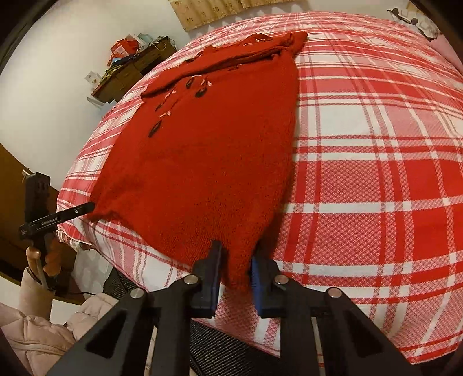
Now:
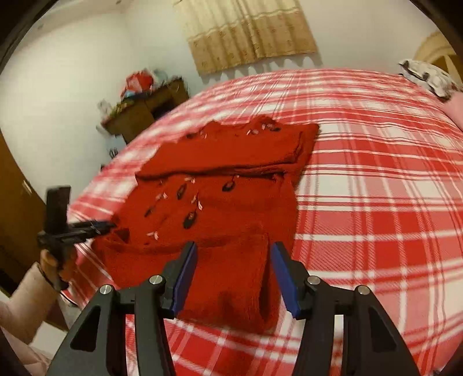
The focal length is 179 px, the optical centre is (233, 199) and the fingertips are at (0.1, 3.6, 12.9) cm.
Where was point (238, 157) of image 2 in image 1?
[239, 52]
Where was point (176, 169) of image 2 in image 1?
[182, 74]
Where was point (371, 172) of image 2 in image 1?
[356, 54]
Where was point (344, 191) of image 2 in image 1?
[335, 60]
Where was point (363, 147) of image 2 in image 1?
[347, 44]
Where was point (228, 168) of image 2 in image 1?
[231, 60]
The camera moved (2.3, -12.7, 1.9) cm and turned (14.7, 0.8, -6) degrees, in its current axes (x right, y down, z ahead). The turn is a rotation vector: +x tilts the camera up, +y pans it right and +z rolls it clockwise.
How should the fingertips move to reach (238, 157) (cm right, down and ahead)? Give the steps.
Same point in image 1: (239, 52)
Lens distortion: too large to triangulate
Estimated depth ≈ 28.6 cm
Right of the camera = (x - centre x) × depth / focal length = (238 - 233) × 28.6 / 179 = 0.8 cm
Down from the camera = (y - centre y) × depth / focal length = (157 - 199) × 28.6 / 179 = -6.7 cm
From the fingertips = (right, down, depth) - fingertips = (0.8, -6.7, 28.6) - (0.1, 3.6, 12.9) = (0.7, -10.3, 15.7) cm
If I closed now, would that point be between the fingertips? no
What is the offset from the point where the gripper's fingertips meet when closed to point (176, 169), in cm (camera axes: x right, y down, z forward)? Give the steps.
Same point in image 1: (182, 74)
Lens distortion: too large to triangulate
Estimated depth ≈ 32.8 cm
Right of the camera ≈ -10.9 cm
Down from the camera ≈ -5.7 cm
From the fingertips = (right, down, depth) - fingertips = (-10.9, -5.7, 32.8) - (0.1, 3.6, 12.9) = (-11.0, -9.3, 19.9) cm
If I closed now, would that point be between the fingertips? no
